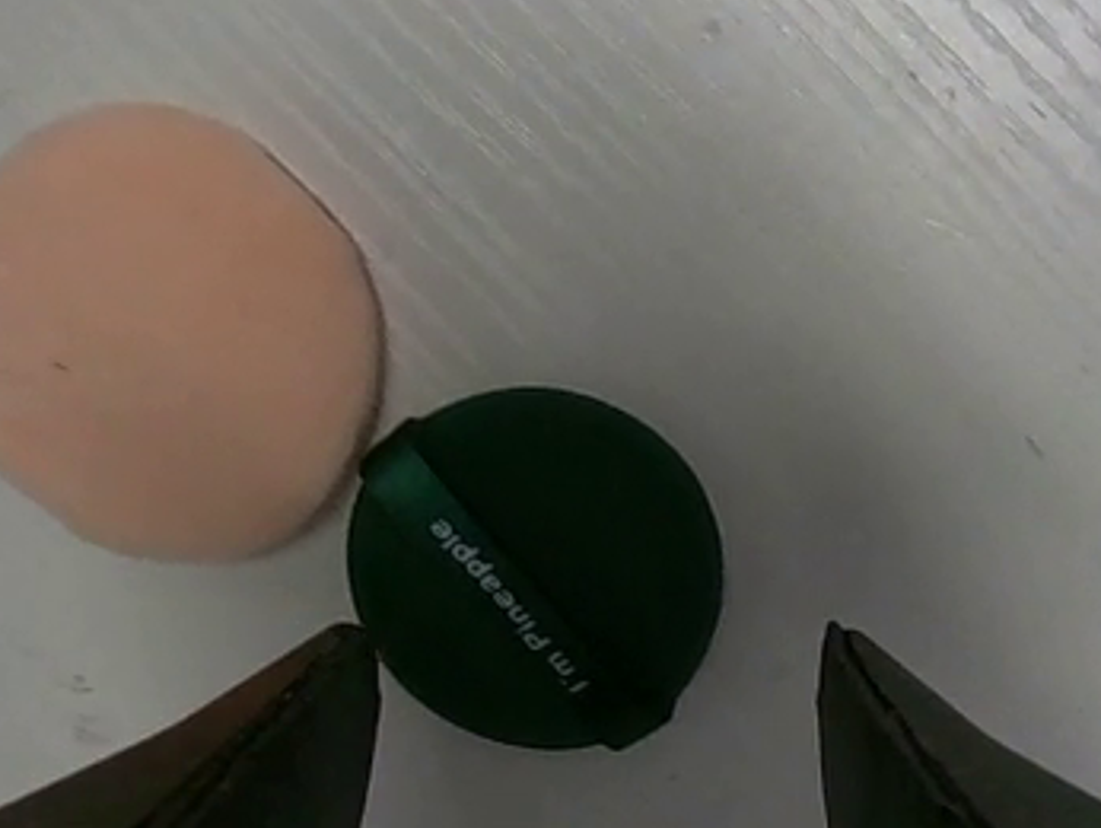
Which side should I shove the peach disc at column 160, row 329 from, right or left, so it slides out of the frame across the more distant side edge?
left
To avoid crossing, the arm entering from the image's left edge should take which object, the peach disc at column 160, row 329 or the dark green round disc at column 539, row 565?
the peach disc
